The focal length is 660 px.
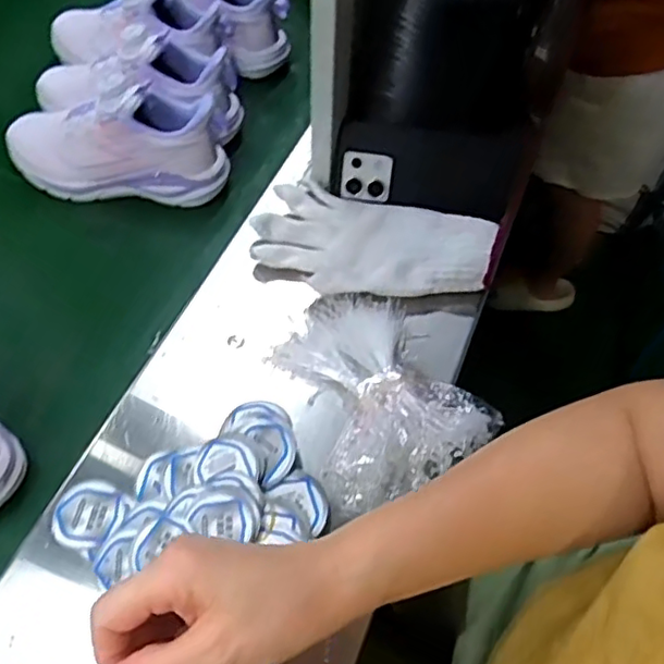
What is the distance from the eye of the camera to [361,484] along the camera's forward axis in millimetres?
461

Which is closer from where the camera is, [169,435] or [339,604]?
[339,604]

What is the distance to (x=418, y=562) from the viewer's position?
1.054 feet

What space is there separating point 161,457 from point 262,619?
0.22 m

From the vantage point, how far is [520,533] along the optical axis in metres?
0.35

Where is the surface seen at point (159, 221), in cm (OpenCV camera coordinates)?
(-17.5, -11.2, 66.8)

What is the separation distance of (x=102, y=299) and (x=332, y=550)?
399 millimetres

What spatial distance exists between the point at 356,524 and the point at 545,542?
0.10 m

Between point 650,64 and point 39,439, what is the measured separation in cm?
91.9

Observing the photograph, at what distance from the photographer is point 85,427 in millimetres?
529

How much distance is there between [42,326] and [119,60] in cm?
28.3

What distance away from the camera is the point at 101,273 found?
634mm

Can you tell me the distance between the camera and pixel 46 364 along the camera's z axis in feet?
1.87

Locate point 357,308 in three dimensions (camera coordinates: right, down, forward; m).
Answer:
(0.021, -0.020, 0.547)

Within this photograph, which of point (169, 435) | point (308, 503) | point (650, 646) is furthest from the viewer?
point (169, 435)

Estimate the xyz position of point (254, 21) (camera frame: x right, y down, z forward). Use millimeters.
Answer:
(-88, -351, 738)

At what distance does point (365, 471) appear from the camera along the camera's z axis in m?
0.46

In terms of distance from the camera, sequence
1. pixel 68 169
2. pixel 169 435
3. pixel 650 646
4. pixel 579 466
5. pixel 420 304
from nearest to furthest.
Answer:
pixel 650 646
pixel 579 466
pixel 169 435
pixel 420 304
pixel 68 169

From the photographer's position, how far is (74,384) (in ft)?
1.83

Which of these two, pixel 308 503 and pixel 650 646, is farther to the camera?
pixel 308 503

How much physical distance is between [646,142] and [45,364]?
0.91 m

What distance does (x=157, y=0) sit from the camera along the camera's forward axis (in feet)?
2.29

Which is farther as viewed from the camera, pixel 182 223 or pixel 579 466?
pixel 182 223
